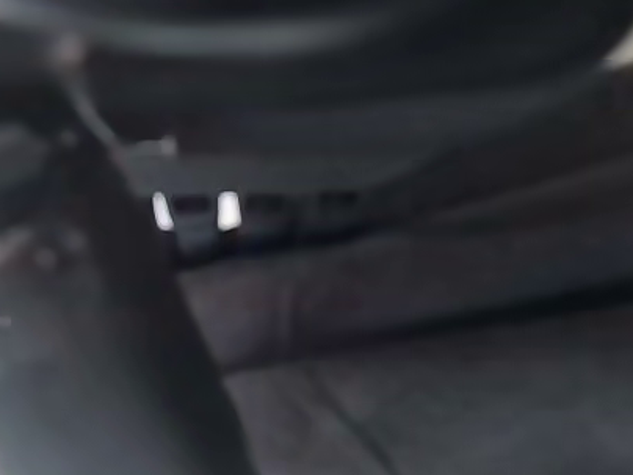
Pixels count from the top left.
Question: distance from camera to the spot at pixel (478, 72)? [cm] Leave out the unit.
Answer: 6.8

Question: Which is closer to the camera if you compare the spot at pixel (618, 24) and the spot at pixel (495, 152)?
Answer: spot at pixel (618, 24)

Question: I'd like the distance from the camera to the spot at pixel (444, 21). [cm] Leave out the unit.
Answer: 6.4

Question: Compute the depth of the spot at pixel (135, 2) in camera coordinates. [cm] Leave out the unit.
Answer: 5.4

Question: Work out how far the spot at pixel (182, 304) is from the camera's viewpoint. [cm] Leave out the unit.
Answer: 6.5

Question: How far back from the lens is the spot at pixel (309, 187)? [cm] Leave out the unit.
Answer: 7.6

